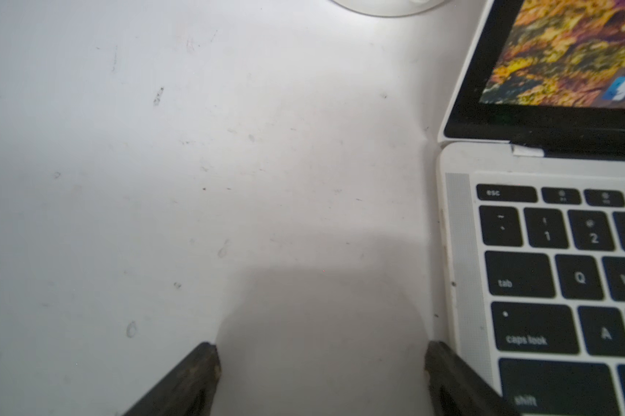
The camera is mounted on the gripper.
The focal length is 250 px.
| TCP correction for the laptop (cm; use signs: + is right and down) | 11.1, -5.4 |
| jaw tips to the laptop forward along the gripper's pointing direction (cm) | 5.1 |
